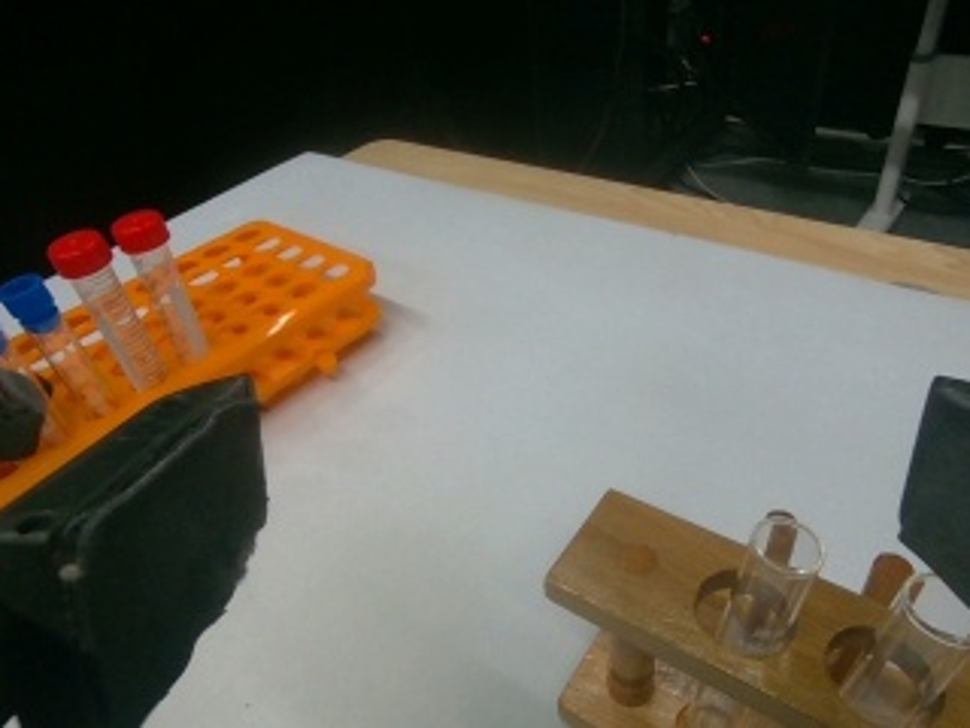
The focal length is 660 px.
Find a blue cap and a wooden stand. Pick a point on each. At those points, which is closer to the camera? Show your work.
Blue cap: pixel (25, 298), depth ≈ 25.0 cm
Wooden stand: pixel (641, 571), depth ≈ 16.5 cm
Compare the depths: 16.5 < 25.0
Answer: wooden stand
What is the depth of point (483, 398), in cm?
35.0
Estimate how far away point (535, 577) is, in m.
0.263
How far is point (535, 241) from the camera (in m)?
0.474
